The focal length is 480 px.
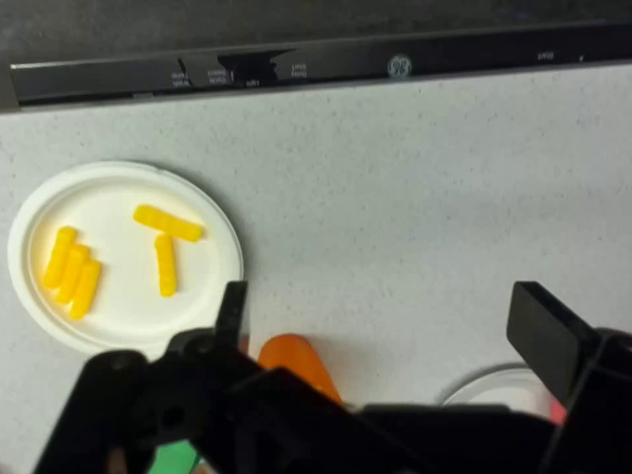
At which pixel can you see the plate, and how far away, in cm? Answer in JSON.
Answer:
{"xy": [121, 263], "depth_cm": 38.0}

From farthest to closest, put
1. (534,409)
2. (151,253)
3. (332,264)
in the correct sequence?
1. (534,409)
2. (332,264)
3. (151,253)

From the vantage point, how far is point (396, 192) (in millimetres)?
395

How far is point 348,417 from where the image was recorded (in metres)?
0.086

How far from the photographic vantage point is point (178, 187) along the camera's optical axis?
0.348 meters

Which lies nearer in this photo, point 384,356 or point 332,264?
point 332,264

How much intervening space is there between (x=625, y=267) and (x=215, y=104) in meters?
0.392

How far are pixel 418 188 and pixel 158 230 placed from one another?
0.689 ft

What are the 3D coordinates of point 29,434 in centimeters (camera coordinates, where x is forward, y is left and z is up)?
(44.5, 27.4, -18.9)

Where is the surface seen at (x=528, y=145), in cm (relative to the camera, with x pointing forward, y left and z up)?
(39.6, -16.7, 7.3)

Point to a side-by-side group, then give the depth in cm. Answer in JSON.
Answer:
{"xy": [72, 272], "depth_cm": 37.0}

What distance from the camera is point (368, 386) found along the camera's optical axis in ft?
1.557

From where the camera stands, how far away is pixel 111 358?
4.10 inches

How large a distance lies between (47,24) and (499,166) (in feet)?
3.504

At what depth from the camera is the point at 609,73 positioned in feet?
1.251

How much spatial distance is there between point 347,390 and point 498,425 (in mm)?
396

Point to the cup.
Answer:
(293, 359)

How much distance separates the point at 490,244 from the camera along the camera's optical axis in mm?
428

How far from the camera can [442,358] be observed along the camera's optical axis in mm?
472
